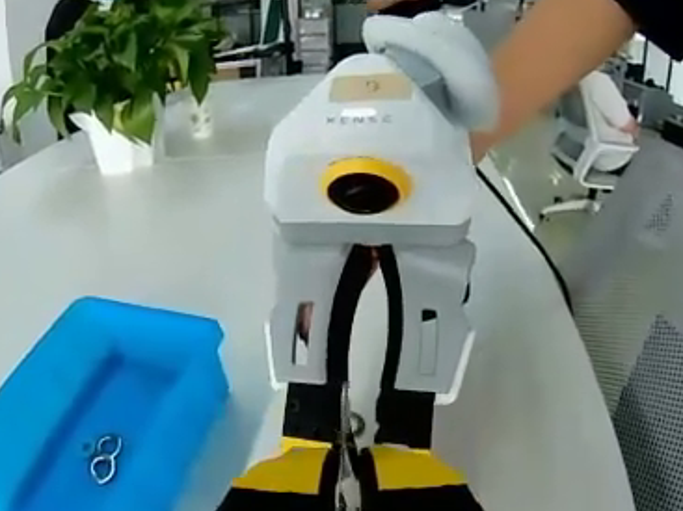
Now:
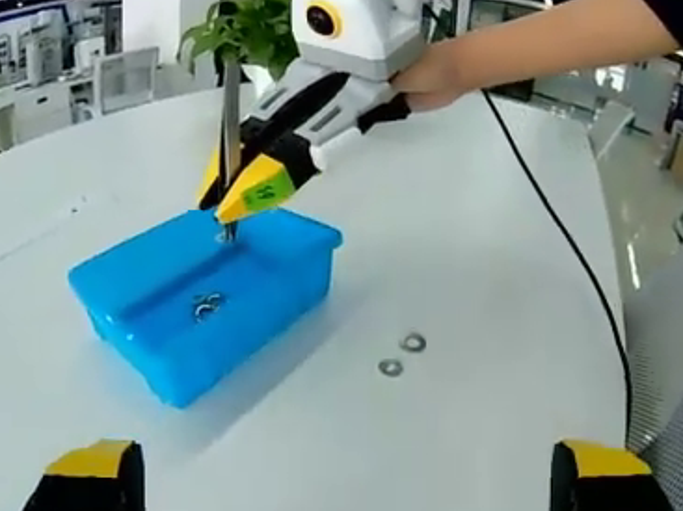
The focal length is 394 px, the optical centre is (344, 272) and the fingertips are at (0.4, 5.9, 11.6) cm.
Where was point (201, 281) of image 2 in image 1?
[85, 420]
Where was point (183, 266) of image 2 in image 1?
[58, 407]
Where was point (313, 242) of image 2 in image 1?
[191, 341]
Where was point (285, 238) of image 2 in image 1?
[158, 339]
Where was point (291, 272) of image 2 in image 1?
[180, 384]
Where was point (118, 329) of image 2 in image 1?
out of view
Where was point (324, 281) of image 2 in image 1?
[220, 383]
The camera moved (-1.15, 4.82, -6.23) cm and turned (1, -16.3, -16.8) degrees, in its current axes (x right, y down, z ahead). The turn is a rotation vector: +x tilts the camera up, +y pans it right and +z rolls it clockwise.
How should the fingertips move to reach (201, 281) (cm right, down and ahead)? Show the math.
Same point in image 1: (85, 420)
Lens distortion: too large to triangulate
Estimated depth ≈ 30.8 cm
Right of the camera ≈ -11.7 cm
Down from the camera ≈ 0.7 cm
From the fingertips = (right, down, depth) - fingertips = (-11.7, 0.7, 30.8) - (0.4, 5.9, 11.6) = (-12.1, -5.2, 19.2) cm
Is that point where the fingertips would close? no
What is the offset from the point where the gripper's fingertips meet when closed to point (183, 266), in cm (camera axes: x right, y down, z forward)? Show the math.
Same point in image 1: (58, 407)
Lens distortion: too large to triangulate
Estimated depth ≈ 30.8 cm
Right of the camera ≈ -13.4 cm
Down from the camera ≈ -0.5 cm
From the fingertips = (right, down, depth) - fingertips = (-13.4, -0.5, 30.8) - (0.4, 5.9, 11.6) = (-13.8, -6.4, 19.2) cm
Is that point where the fingertips would close? no
